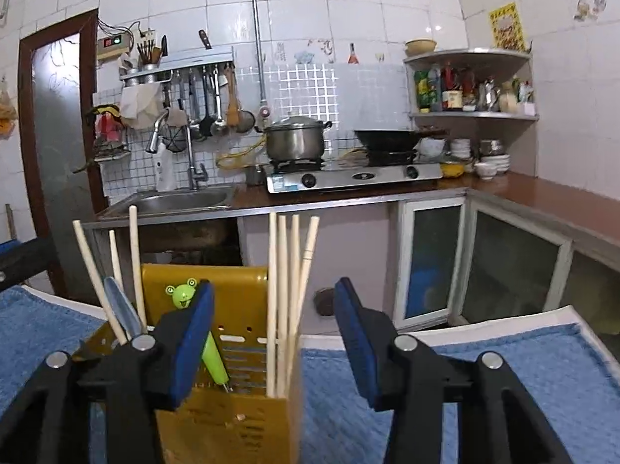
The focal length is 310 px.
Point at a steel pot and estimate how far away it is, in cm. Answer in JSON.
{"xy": [297, 137], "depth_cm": 116.6}
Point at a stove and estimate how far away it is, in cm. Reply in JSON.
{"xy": [333, 175], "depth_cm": 109.4}
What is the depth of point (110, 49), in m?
1.35
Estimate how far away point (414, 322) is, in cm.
120.1
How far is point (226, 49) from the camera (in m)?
1.43
